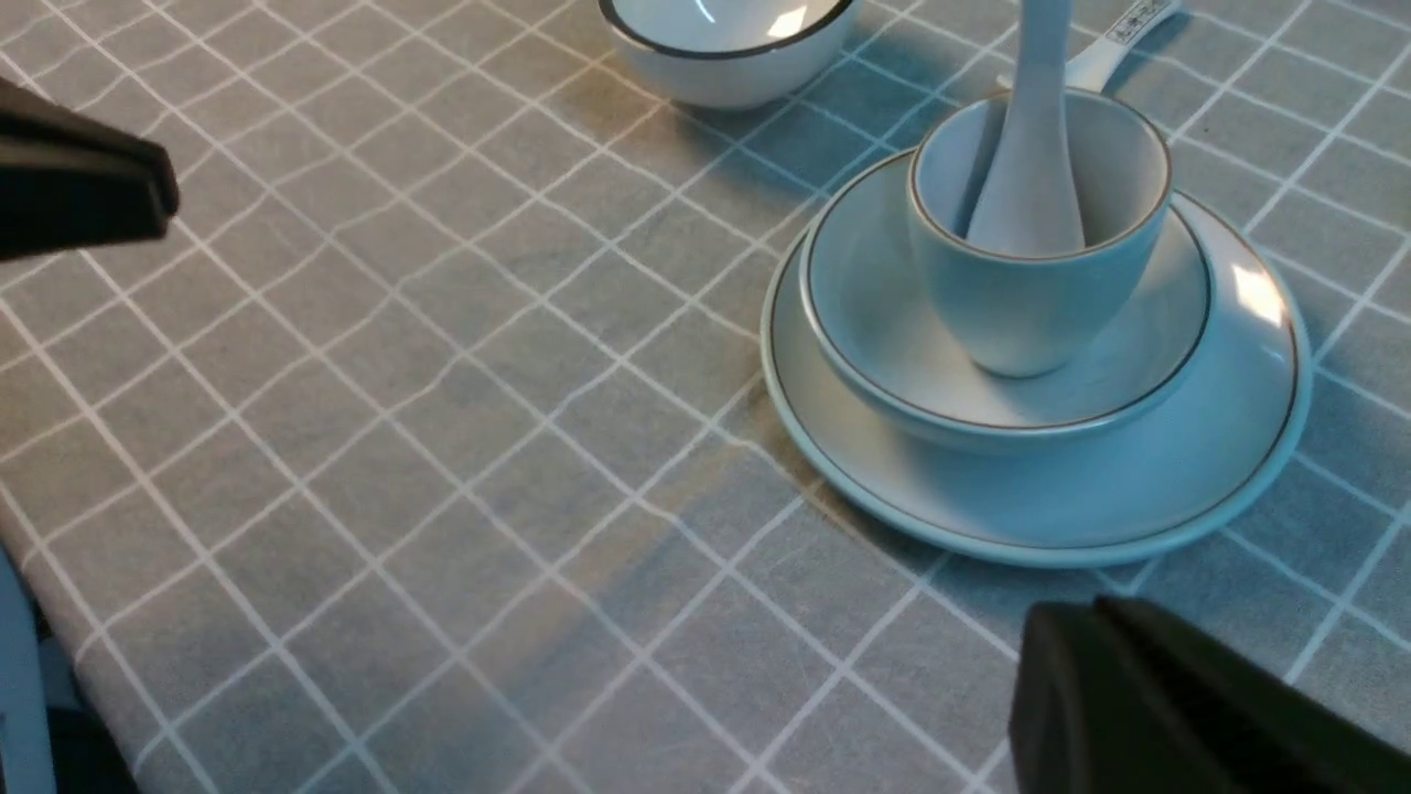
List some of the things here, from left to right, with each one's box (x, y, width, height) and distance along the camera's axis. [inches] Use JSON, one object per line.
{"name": "light blue plate", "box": [762, 195, 550, 373], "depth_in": 12.4}
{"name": "white bowl", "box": [798, 150, 416, 305], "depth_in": 14.2}
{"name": "light blue cup", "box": [908, 88, 265, 289], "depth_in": 11.7}

